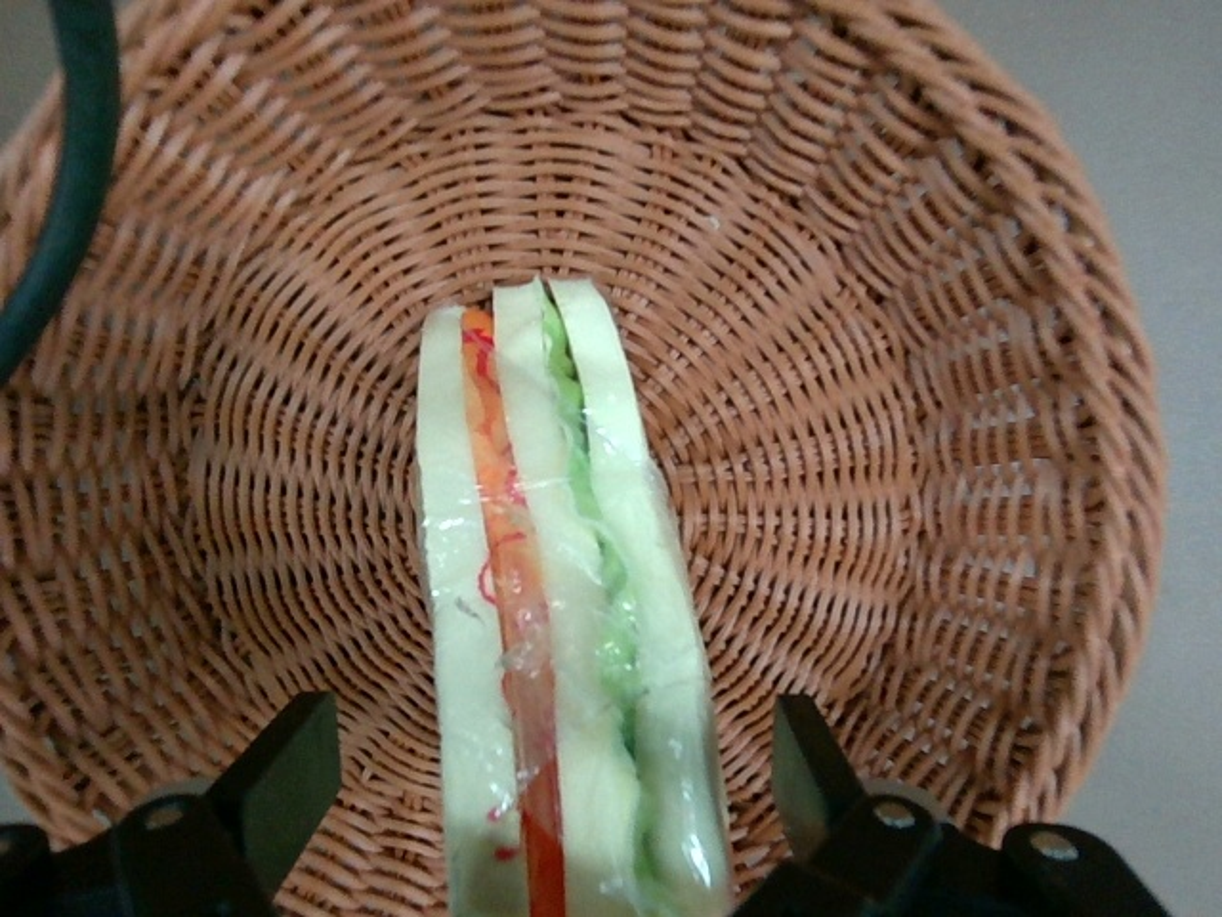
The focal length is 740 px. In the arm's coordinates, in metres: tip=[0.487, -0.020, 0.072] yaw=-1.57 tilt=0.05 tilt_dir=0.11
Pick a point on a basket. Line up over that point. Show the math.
Basket: at (846, 243)
Going straight down, the gripper lands at: (561, 705)
Error right in the image ~ 0.077 m
Error up in the image ~ 0.108 m
Image right, in the arm's axes = (cos(yaw), sin(yaw)) = (cos(-1.57), sin(-1.57)) = (0.001, -1.000)
Image up, in the arm's axes = (-sin(yaw), cos(yaw)) = (1.000, 0.001)
Move = error right * image right + error up * image up = 0.077 * (0.001, -1.000) + 0.108 * (1.000, 0.001) = (0.108, -0.077) m
Target = tip + move = (0.487, -0.020) + (0.108, -0.077) = (0.595, -0.097) m
Distance to move = sqrt(0.108**2 + (-0.077)**2) = 0.133 m
Lined up before the move (within 0.02 m)? 0.133 >= 0.02, so no
